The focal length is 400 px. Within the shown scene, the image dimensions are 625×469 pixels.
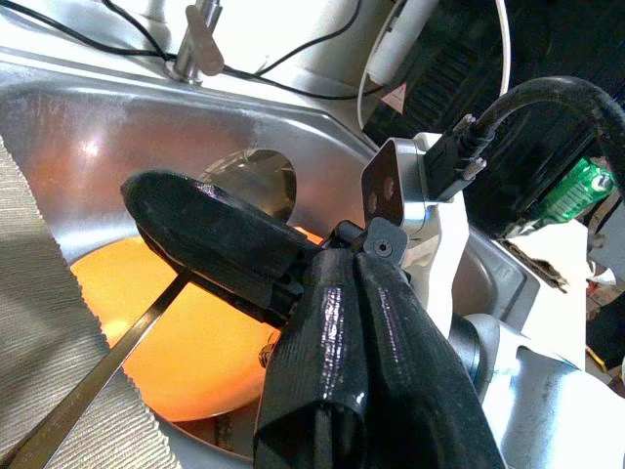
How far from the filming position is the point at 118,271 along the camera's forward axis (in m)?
0.414

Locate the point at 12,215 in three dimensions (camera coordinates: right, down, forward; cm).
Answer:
(-14.5, -0.9, 18.8)

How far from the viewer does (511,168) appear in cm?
55.0

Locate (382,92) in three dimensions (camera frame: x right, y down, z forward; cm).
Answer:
(11.4, -24.3, 66.8)

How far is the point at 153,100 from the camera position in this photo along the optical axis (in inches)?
15.39

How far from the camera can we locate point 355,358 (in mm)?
63

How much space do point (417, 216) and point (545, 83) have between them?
67 mm

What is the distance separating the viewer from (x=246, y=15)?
52.6cm

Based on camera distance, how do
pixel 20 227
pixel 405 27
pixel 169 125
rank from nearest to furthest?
pixel 20 227 < pixel 169 125 < pixel 405 27

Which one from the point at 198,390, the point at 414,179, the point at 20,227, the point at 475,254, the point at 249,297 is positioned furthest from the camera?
the point at 475,254

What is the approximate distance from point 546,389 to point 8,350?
0.640 ft

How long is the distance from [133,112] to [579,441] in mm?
409

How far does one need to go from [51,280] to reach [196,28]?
0.315 m

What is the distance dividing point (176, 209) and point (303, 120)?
1.560 feet

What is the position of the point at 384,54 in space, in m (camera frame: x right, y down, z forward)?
(0.113, -0.296, 0.641)

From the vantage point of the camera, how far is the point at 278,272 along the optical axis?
13.1 centimetres

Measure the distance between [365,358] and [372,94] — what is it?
0.676 meters

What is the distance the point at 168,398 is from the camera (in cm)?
33.4

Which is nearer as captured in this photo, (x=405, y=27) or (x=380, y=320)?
(x=380, y=320)

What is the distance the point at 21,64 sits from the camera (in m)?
0.303

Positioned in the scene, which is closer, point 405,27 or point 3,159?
point 3,159

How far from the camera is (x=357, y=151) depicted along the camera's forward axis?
0.599 m

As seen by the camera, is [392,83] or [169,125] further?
[392,83]
